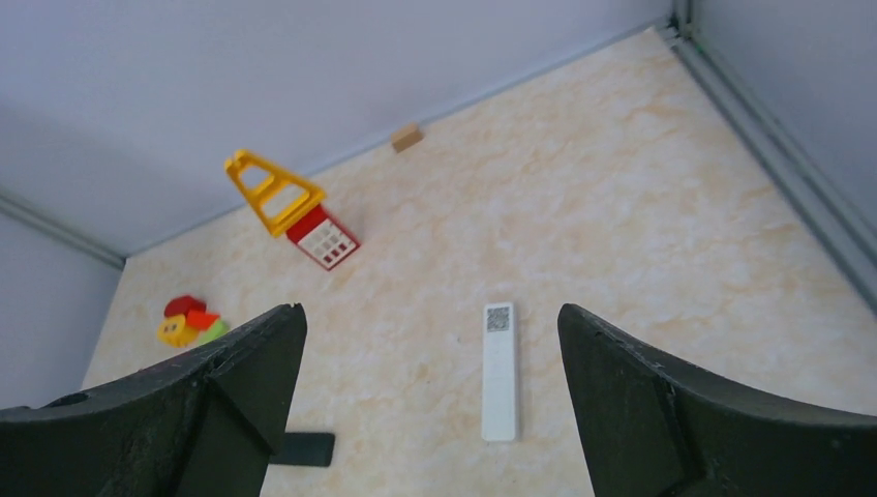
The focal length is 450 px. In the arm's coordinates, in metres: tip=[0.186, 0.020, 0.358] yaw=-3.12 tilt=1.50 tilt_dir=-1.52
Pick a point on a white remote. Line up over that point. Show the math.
White remote: pixel (501, 349)
Going straight down, the gripper lands at: (591, 478)
Offset right in the picture ~ -0.067 m
Offset up in the picture ~ 0.128 m
Picture right, in the arm's axes = (cos(yaw), sin(yaw)) = (cos(-3.12), sin(-3.12)) = (-1.000, -0.022)
Picture up, in the arm's axes = (-sin(yaw), cos(yaw)) = (0.022, -1.000)
Move = offset right * picture right + offset up * picture up = -0.067 * (-1.000, -0.022) + 0.128 * (0.022, -1.000) = (0.070, -0.127) m
Target = tip + move = (0.186, 0.020) + (0.070, -0.127) = (0.256, -0.107) m
Distance to move = sqrt(0.070**2 + (-0.127)**2) = 0.145 m
Lined up already (within 0.02 m)? 0.145 >= 0.02, so no
